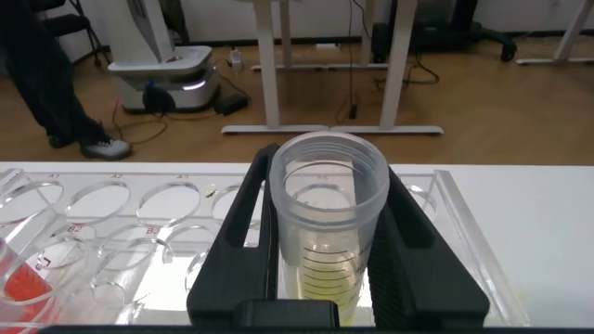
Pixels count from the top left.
camera distance: the surface at (96, 32) less than the surface at (504, 56)? Return a boolean.
False
Going by depth from the camera, is the surface at (512, 212) the nearer one relative to the surface at (445, 102)? Return a boolean.
True
Compute the depth of the surface at (120, 104) in camera coordinates. Give it in metres.
About 2.04 metres.
distance from the surface at (591, 120) to the surface at (445, 102), in metres?
About 0.74 metres.
